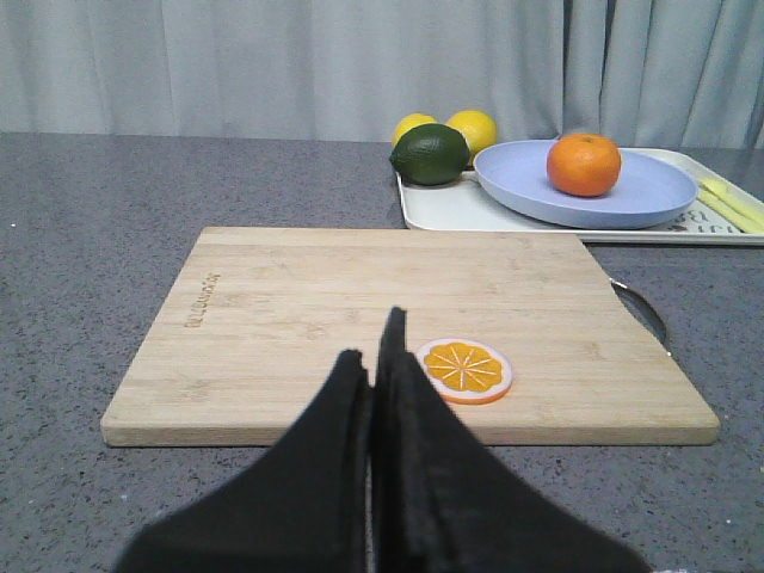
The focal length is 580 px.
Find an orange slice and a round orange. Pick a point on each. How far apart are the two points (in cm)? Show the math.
Orange slice: pixel (468, 373), depth ≈ 34.1 cm
Round orange: pixel (585, 160), depth ≈ 59.9 cm
Difference in the image plane ≈ 22.9 cm
Depth difference = 59.9 − 34.1 = 25.8 cm
Distance = √(difference in the image plane² + depth difference²) = √(22.9² + 25.8²) = 34.5 cm
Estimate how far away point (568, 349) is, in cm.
37.3
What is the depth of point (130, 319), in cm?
41.4
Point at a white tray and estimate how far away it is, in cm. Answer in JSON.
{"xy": [460, 205], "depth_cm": 61.9}
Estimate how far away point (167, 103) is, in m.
0.78
